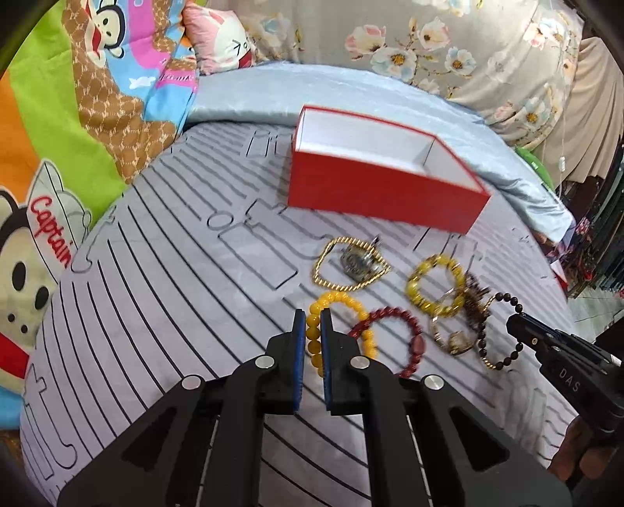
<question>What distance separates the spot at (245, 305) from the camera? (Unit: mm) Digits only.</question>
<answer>167</answer>
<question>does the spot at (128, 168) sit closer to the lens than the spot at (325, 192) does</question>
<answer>No.</answer>
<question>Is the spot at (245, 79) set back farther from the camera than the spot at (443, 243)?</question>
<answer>Yes.</answer>
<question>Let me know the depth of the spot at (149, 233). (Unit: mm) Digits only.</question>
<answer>193</answer>
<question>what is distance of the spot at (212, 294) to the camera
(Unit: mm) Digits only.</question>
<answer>168</answer>
